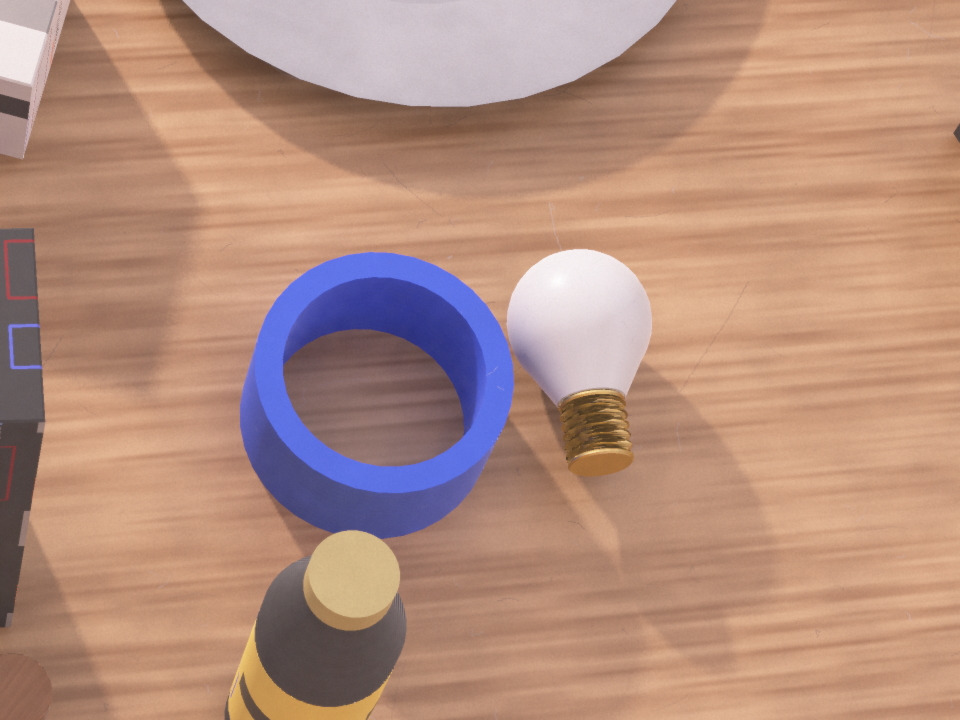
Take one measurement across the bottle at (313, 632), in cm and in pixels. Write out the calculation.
True size ~ 4.9 cm
Edges: (258, 612), (395, 662)
Apparent size = sqrt((395 - 258)**2 + (662 - 612)**2) = 146 px
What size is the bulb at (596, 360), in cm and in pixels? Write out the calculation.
True size ~ 7.1 cm
Edges: (548, 256), (628, 426)
Apparent size = sqrt((628 - 548)**2 + (426 - 256)**2) = 188 px
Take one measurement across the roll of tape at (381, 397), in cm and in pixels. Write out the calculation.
True size ~ 9.5 cm
Edges: (253, 355), (498, 436)
Apparent size = sqrt((498 - 253)**2 + (436 - 355)**2) = 258 px
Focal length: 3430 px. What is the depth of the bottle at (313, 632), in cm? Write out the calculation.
Depth = focal length * true size / apparent size = 3430 * 4.9 / 146 = 115.1 cm
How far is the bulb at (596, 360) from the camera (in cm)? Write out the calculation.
Depth = focal length * true size / apparent size = 3430 * 7.1 / 188 = 129.5 cm
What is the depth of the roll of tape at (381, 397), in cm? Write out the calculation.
Depth = focal length * true size / apparent size = 3430 * 9.5 / 258 = 126.3 cm
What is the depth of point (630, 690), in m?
1.28
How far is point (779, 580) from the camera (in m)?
1.31
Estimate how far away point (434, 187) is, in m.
1.35
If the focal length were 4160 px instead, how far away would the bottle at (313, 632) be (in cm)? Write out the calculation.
Depth = focal length * true size / apparent size = 4160 * 4.9 / 146 = 139.6 cm
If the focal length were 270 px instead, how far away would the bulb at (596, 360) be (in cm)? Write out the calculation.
Depth = focal length * true size / apparent size = 270 * 7.1 / 188 = 10.2 cm
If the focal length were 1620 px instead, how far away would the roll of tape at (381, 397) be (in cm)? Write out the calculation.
Depth = focal length * true size / apparent size = 1620 * 9.5 / 258 = 59.7 cm
